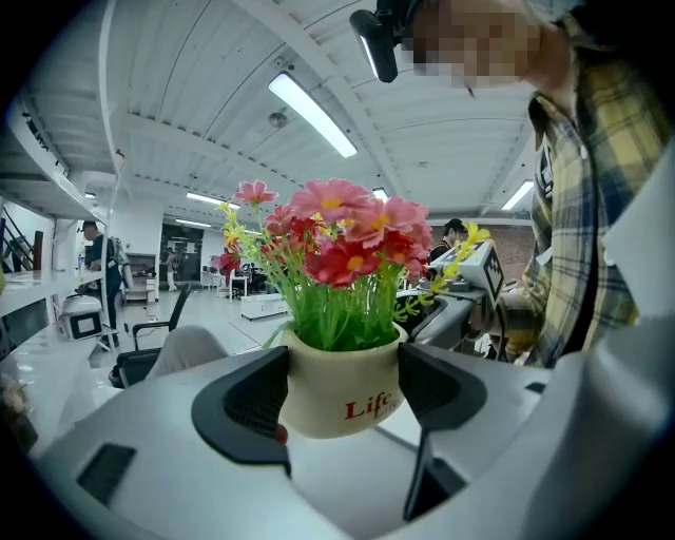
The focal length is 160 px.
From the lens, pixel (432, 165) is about 229 centimetres away.
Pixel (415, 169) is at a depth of 253 centimetres.
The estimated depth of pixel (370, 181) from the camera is 321 centimetres.
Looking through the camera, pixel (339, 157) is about 255 centimetres away.
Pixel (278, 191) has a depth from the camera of 398 centimetres.
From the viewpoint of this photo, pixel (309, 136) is 206 centimetres away.
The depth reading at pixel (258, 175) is 320 centimetres.
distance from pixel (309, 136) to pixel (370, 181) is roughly 164 centimetres
